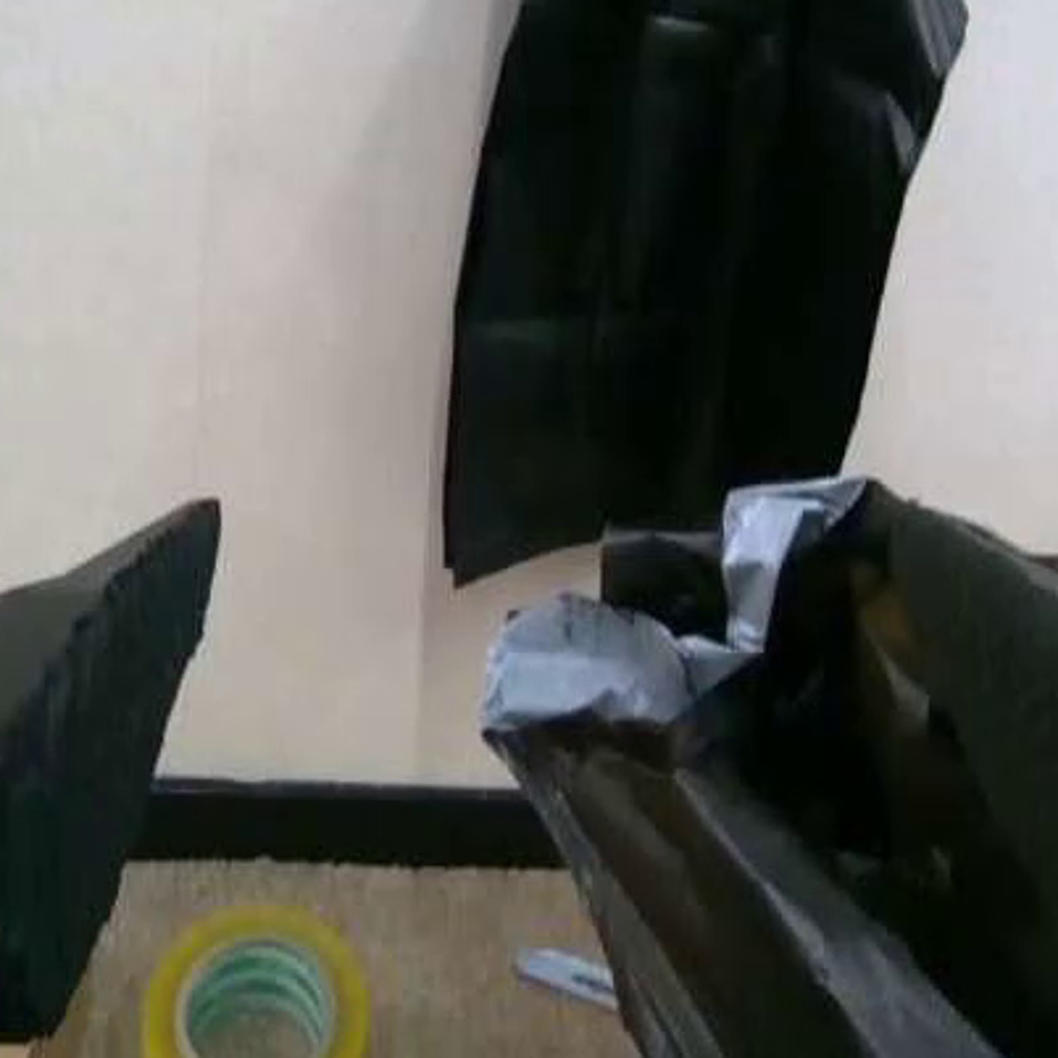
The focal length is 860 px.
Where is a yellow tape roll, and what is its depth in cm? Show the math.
Location: (232, 948)
Endpoints: (143, 1009), (366, 993)
Span in pixels = √((366 − 143)² + (1009 − 993)²) = 224 px
Real span ≈ 12.2 cm
Depth = focal length × real span / span in pixels = 860 × 12.2 / 224 = 46.8 cm
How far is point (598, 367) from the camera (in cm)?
49.8
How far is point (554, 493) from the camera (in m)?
0.51
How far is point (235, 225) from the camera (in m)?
0.47
